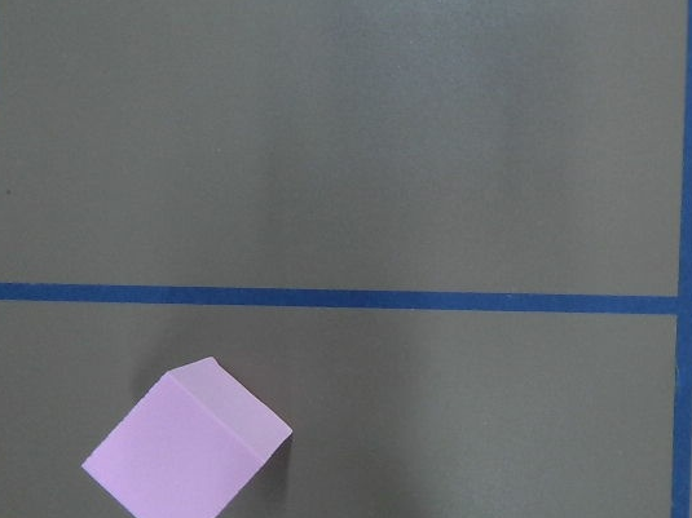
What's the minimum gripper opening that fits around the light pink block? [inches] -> 2.4 inches
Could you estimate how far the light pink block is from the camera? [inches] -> 10.5 inches
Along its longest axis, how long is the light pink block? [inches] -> 3.4 inches
